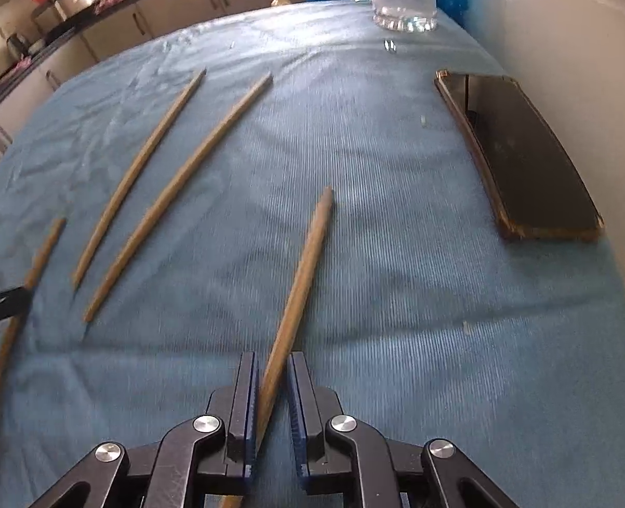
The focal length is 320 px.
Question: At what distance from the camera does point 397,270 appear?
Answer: Approx. 14.6 cm

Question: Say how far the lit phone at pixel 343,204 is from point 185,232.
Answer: No lit phone in view

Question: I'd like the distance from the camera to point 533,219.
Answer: Approx. 14.5 cm

